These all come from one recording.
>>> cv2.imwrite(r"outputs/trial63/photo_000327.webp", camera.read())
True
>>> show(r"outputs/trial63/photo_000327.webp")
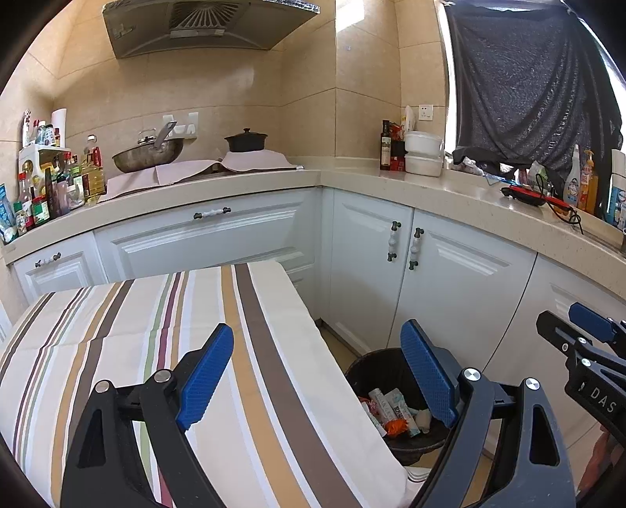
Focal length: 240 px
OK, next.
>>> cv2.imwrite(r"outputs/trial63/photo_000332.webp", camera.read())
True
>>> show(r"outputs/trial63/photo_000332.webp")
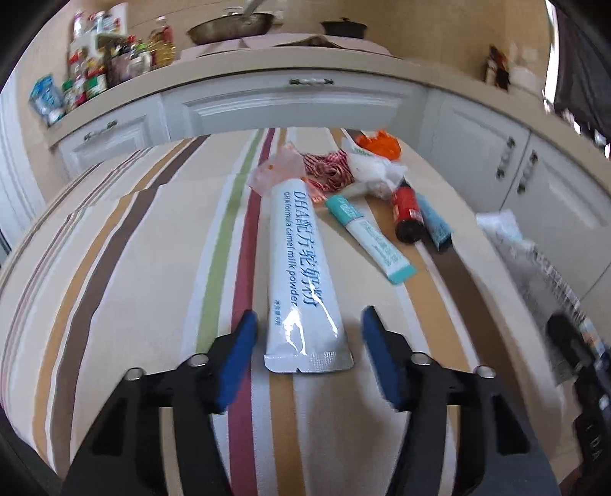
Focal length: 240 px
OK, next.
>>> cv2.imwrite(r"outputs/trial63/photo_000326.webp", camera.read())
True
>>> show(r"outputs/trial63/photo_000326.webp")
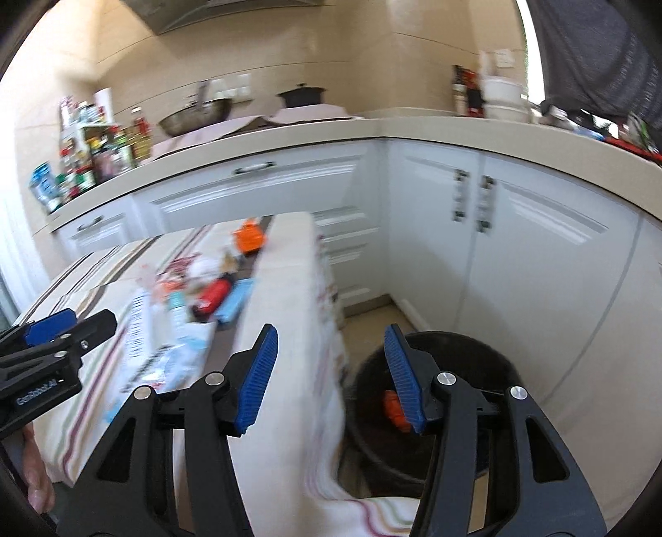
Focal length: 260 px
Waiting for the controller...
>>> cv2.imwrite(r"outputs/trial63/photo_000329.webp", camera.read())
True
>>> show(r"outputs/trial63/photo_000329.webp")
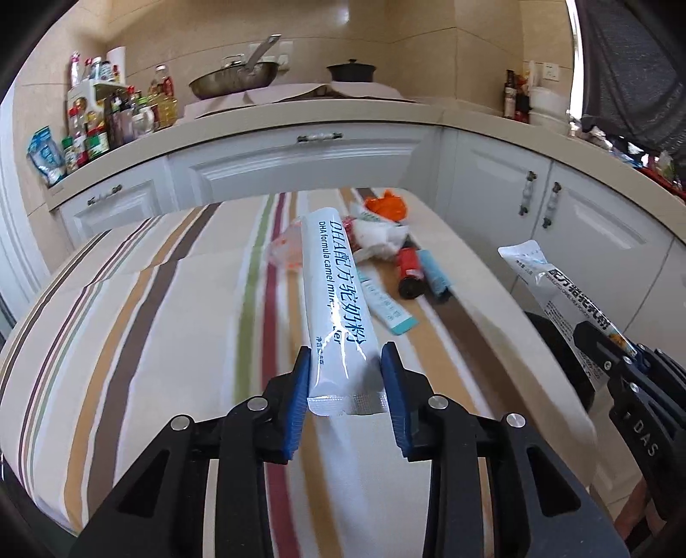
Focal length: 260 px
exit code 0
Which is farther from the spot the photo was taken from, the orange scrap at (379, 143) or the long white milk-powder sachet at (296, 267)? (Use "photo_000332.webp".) The orange scrap.
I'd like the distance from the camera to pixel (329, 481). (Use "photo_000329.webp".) 111mm.
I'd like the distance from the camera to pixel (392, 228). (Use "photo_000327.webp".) 617mm.
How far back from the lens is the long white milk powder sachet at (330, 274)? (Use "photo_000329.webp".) 138mm.
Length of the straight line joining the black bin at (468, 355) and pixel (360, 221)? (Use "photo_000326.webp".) 587mm.
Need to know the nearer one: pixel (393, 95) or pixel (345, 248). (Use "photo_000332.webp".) Pixel (345, 248).
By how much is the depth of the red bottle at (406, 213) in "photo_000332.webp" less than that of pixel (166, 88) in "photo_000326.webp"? 647mm.
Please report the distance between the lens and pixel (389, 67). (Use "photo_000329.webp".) 941mm.
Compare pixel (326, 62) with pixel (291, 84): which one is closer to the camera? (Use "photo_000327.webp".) Pixel (326, 62).
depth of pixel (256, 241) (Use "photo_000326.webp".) 340mm.
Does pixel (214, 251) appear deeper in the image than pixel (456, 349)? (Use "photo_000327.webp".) Yes.
